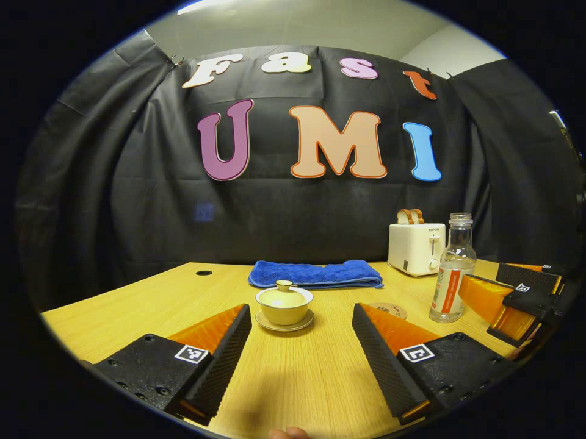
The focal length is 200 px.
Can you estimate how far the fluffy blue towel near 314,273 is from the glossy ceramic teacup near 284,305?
Roughly 22.7 cm.

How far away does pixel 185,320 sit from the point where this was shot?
Somewhere near 24.3 cm.

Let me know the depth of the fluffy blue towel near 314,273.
The camera is 45.1 cm from the fluffy blue towel near 314,273.

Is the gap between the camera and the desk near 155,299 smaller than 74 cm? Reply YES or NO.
YES

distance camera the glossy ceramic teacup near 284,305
Approximately 23.4 cm.

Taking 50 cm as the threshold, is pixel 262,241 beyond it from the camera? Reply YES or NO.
YES

